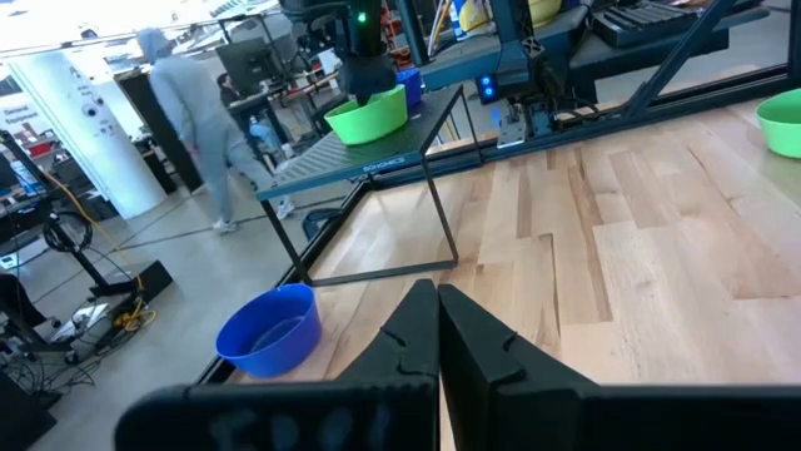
Is the blue bowl near (259, 326) wider than 17 centimetres across? Format: JSON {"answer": false}
The blue bowl near (259, 326) doesn't move. Which direction in the frame, up or down, does the green mini bowl near (363, 124) have to travel to reach it? Format: JSON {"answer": "down"}
